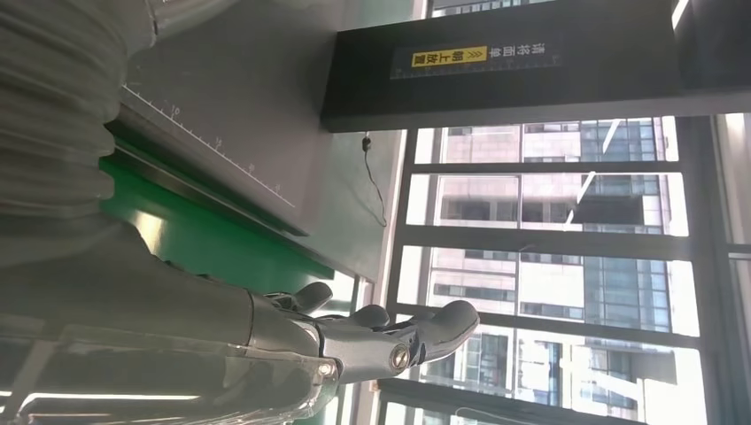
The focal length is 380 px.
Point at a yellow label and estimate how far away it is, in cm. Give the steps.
Pixel: (478, 57)
Endpoints: (411, 60), (487, 53)
Size in pixels = √((487 − 411)² + (60 − 53)²) = 76 px
True size ≈ 9.2 cm
Depth = focal length × true size ÷ size in pixels = 380 × 9.2 ÷ 76 = 46.0 cm
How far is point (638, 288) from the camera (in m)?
2.736
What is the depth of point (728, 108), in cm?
36.8
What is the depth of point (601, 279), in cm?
287.3
